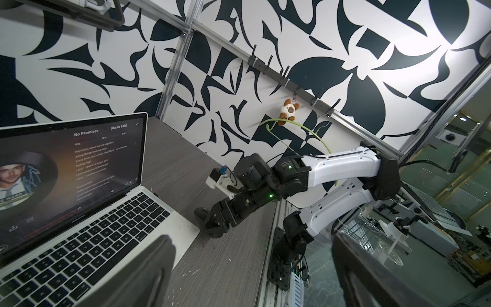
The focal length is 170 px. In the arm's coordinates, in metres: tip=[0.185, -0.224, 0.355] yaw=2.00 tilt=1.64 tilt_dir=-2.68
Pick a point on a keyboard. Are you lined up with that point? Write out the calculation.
Keyboard: pixel (53, 279)
Where the gripper would land if lowered vertically: below the picture
Offset right in the picture ≈ -0.186 m
Offset up in the picture ≈ 0.112 m
Picture right, in the arm's axes = (cos(yaw), sin(yaw)) = (cos(2.00), sin(2.00)) = (-0.416, 0.909)
Picture up, in the arm's axes = (-sin(yaw), cos(yaw)) = (-0.909, -0.416)
Move = offset right * picture right + offset up * picture up = -0.186 * (-0.416, 0.909) + 0.112 * (-0.909, -0.416) = (-0.024, -0.216) m
New position = tip + move = (0.185, -0.224) + (-0.024, -0.216) = (0.161, -0.440) m
Length of the move = sqrt((-0.024)^2 + (-0.216)^2) = 0.217 m
Lined up (within 0.02 m)? 0.217 >= 0.02, so no
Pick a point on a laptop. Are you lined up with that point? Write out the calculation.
Laptop: pixel (80, 215)
Where the gripper would land if lowered vertically: below the picture
Offset right in the picture ≈ -0.231 m
Offset up in the picture ≈ 0.211 m
Picture right, in the arm's axes = (cos(yaw), sin(yaw)) = (cos(2.00), sin(2.00)) = (-0.416, 0.909)
Picture up, in the arm's axes = (-sin(yaw), cos(yaw)) = (-0.909, -0.416)
Move = offset right * picture right + offset up * picture up = -0.231 * (-0.416, 0.909) + 0.211 * (-0.909, -0.416) = (-0.096, -0.298) m
New position = tip + move = (0.185, -0.224) + (-0.096, -0.298) = (0.089, -0.522) m
Length of the move = sqrt((-0.096)^2 + (-0.298)^2) = 0.313 m
Lined up (within 0.02 m)? 0.313 >= 0.02, so no
